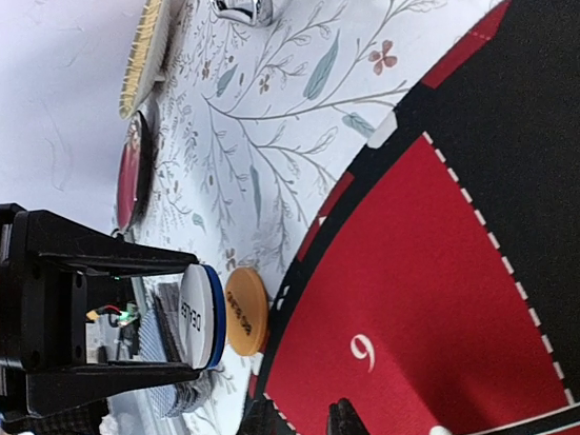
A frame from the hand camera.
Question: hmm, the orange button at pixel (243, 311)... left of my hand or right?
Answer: Left.

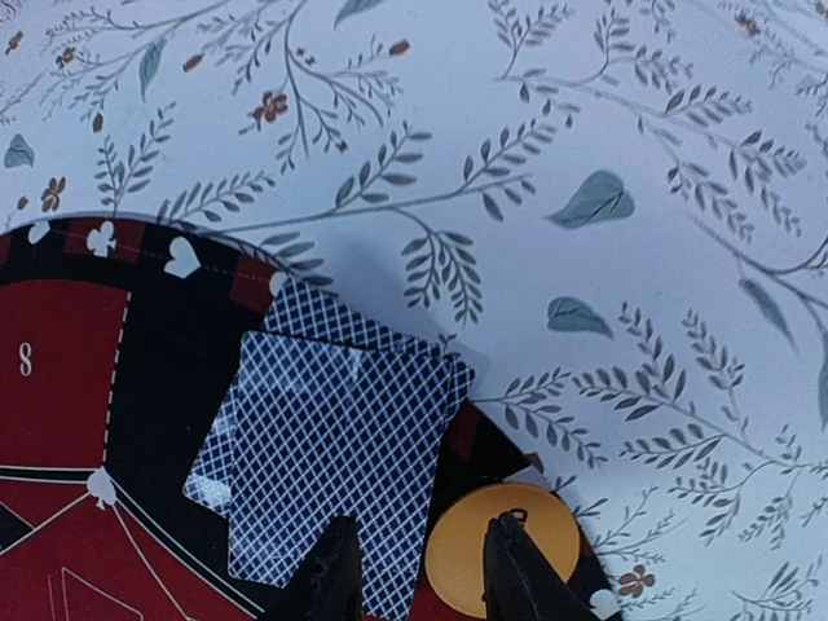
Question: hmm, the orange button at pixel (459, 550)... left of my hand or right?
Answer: Right.

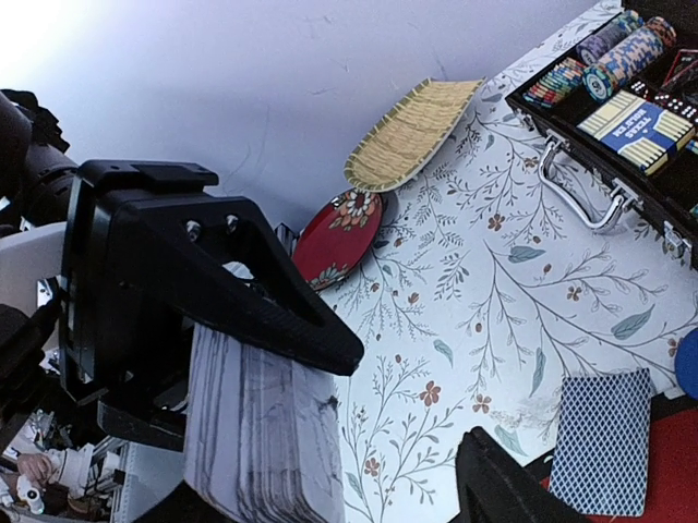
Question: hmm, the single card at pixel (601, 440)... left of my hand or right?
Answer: Right.

